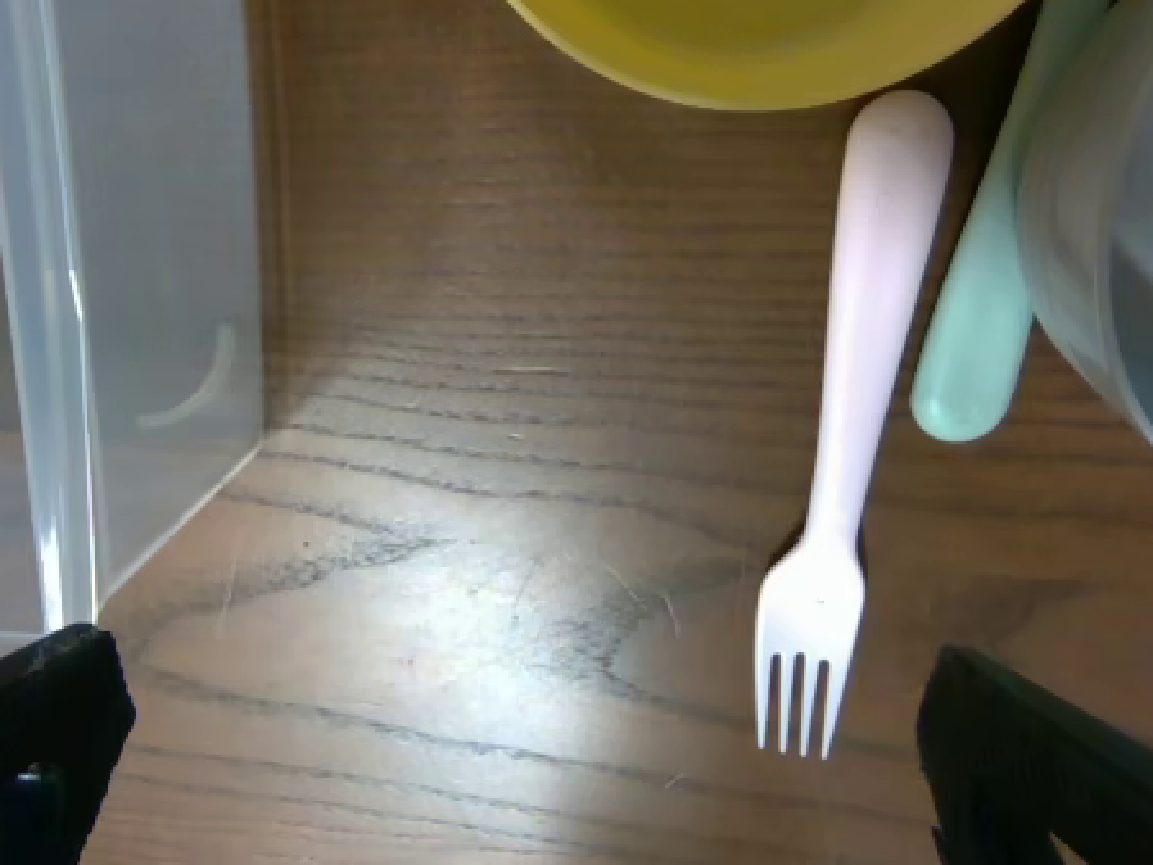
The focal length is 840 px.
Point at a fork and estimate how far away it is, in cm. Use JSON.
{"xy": [897, 155], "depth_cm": 17.6}
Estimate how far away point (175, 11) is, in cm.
19.6
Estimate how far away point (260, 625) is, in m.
0.239
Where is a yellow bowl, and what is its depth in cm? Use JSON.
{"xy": [738, 26], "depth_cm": 17.9}
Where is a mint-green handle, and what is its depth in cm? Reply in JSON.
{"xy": [971, 355], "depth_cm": 18.4}
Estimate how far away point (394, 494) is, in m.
0.223
